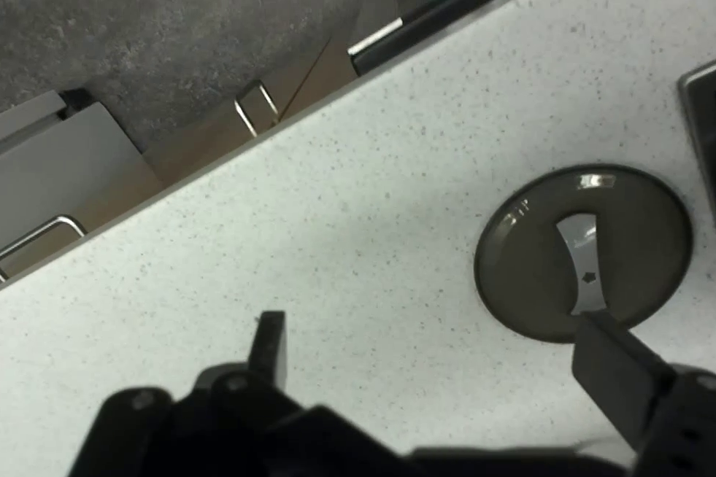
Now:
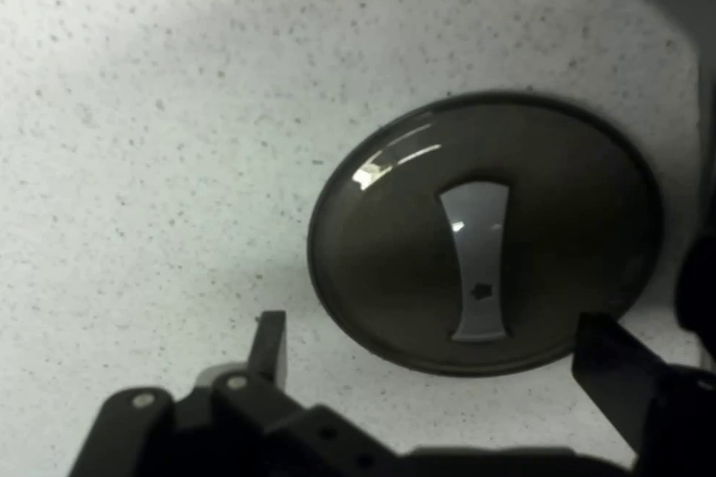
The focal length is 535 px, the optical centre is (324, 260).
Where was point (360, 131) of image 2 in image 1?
[504, 195]
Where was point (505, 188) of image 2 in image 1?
[594, 216]
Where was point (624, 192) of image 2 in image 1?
[664, 209]
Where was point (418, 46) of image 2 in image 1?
[534, 146]
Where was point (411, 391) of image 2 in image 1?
[542, 361]
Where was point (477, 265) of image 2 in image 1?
[583, 262]
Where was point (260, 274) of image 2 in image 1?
[440, 289]
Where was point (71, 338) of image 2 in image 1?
[310, 350]
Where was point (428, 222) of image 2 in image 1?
[549, 241]
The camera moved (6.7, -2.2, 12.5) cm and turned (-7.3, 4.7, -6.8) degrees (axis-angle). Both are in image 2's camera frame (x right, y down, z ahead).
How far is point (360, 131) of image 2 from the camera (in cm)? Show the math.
In image 1: (504, 195)
Lens distortion: small
Without the rotation = (504, 195) rotated by (7.3, -4.7, 6.8) degrees = (470, 146)
Parallax in x = 470 − 360 = 110 px
Pixels from centre = 470 − 324 = 146 px
Depth = (focal length × move right − pixels from centre × move ahead) / parallax = (535 × 6.7 − 146 × 12.5) / 110 = (3584.5 − 1825) / 110 = 1759.5 / 110 = 16.0 cm
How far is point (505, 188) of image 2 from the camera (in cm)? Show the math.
In image 1: (594, 216)
Lens distortion: small
Without the rotation = (594, 216) rotated by (7.3, -4.7, 6.8) degrees = (552, 179)
Parallax in x = 552 − 505 = 47 px
Pixels from centre = 552 − 324 = 228 px
Depth = (focal length × move right − pixels from centre × move ahead) / parallax = (535 × 6.7 − 228 × 12.5) / 47 = (3584.5 − 2850) / 47 = 734.5 / 47 = 15.6 cm
